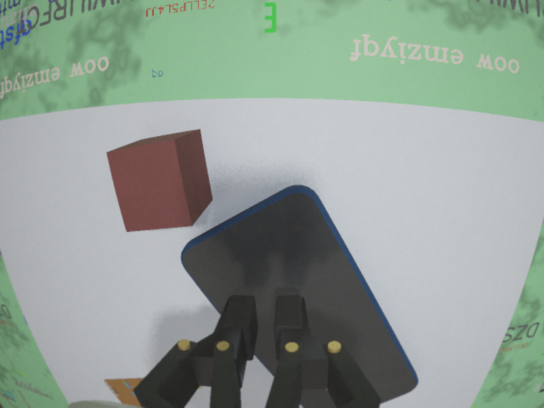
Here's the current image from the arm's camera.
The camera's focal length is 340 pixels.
Operator: What distance is the spot at pixel column 53, row 33 from the camera at?
A. 14.2cm
B. 7.6cm
Robot: A.
Operator: For the phone at pixel column 309, row 267 and the block at pixel column 161, row 181, whose distance to the camera is larger?
A. the phone
B. the block
Robot: A.
Operator: Quick one: depth of the spot at pixel column 483, row 209?
A. 8.1cm
B. 4.4cm
C. 15.1cm
D. 28.1cm
Robot: C.
Operator: So how far is the spot at pixel column 240, row 219 from the block at pixel column 161, row 181?
A. 19.1cm
B. 7.1cm
C. 4.4cm
D. 11.7cm
Robot: C.
Operator: What depth does the camera see the spot at pixel column 371, row 149 at?
A. 14.7cm
B. 8.0cm
C. 27.1cm
Robot: A.
Operator: Along the viewing direction, how far away is the spot at pixel column 172, row 110?
A. 15.0cm
B. 7.9cm
Robot: A.
